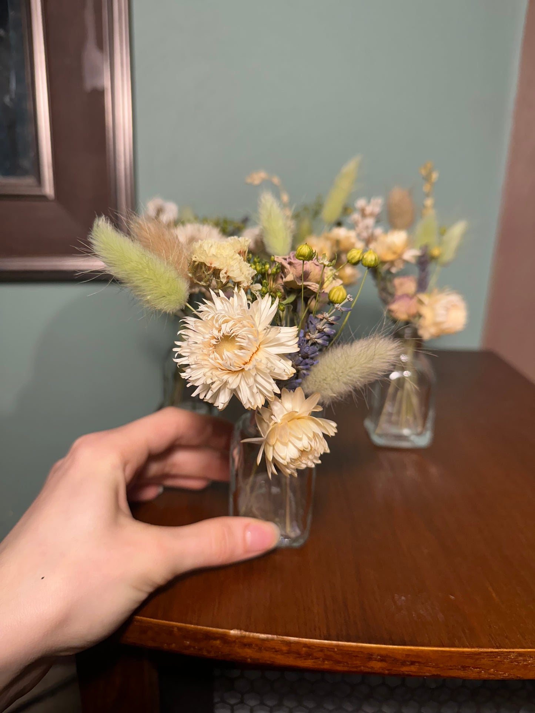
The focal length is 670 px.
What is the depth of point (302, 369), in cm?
28.8
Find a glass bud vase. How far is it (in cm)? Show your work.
Location: (266, 490)
Edge pixels: (233, 433), (304, 540)
Apparent size = sqrt((304 - 233)^2 + (540 - 433)^2) = 128 px
Real size: about 6.3 cm
Depth = focal length * real size / apparent size = 670 * 6.3 / 128 = 33.0 cm
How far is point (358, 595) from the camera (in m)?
0.291
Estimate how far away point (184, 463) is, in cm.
36.7
